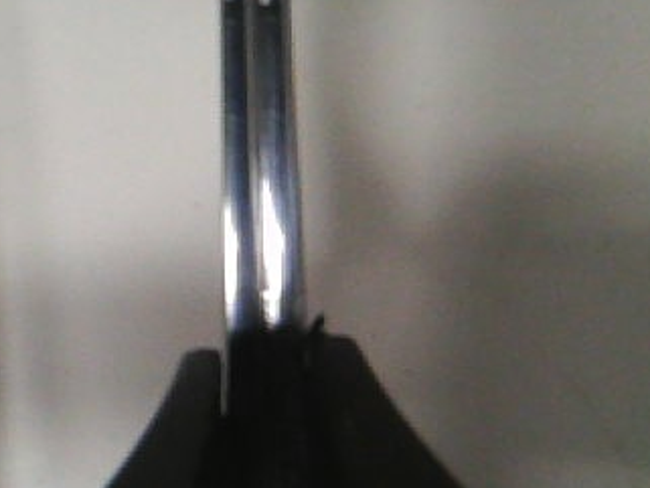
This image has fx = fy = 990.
The estimated depth of the point at x=100, y=29 from the camera is 0.148 m.
The point at x=501, y=387 is at a depth of 0.146 m.
The distance from the camera to the point at x=387, y=138 is 0.145 m.
The distance from the camera to the point at x=325, y=15 comes out to 0.144 m.
The depth at the point at x=497, y=235 is 0.144 m.
The point at x=424, y=59 has a depth from the camera of 0.143 m.
